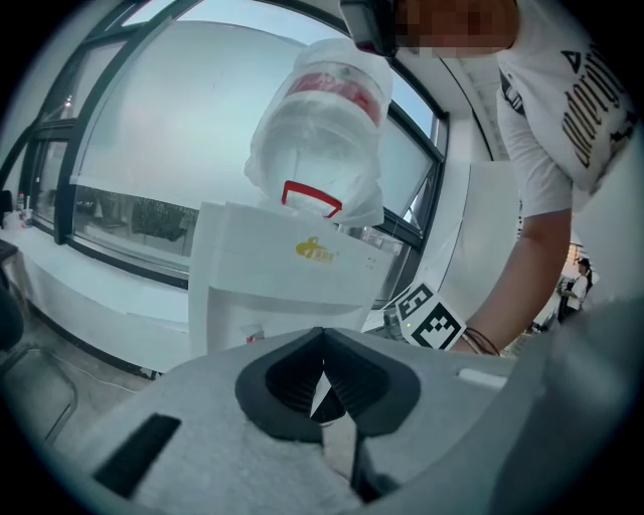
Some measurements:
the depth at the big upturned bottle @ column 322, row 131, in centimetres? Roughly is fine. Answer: 21 cm.
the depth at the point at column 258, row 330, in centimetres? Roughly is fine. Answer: 18 cm.
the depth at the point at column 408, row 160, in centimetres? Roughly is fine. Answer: 108 cm.
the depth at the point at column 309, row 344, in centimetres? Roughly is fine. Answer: 9 cm.
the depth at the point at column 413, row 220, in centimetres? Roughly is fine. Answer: 130 cm.
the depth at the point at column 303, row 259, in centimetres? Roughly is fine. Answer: 20 cm.
